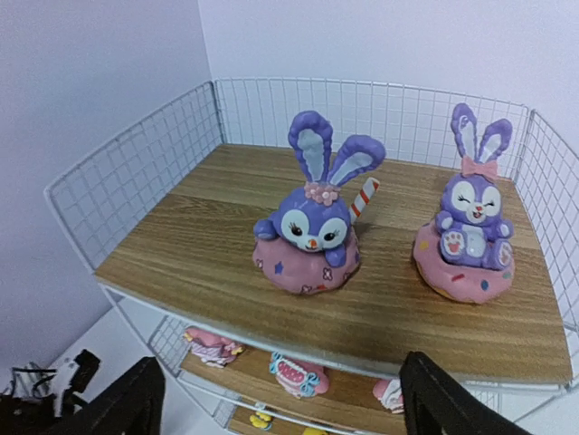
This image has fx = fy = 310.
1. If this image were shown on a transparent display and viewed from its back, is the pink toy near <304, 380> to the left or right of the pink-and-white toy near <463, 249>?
Right.
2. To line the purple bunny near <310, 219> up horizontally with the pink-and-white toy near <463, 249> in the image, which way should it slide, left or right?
Right.
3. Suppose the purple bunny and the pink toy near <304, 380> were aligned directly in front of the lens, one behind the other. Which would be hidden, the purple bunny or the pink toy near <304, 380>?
The pink toy.
